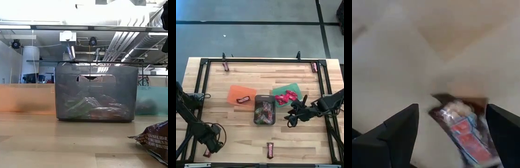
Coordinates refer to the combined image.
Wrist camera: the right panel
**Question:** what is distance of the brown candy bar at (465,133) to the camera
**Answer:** Around 130 mm

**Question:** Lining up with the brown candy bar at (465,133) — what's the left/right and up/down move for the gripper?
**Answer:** Right: 11 mm and down: 28 mm

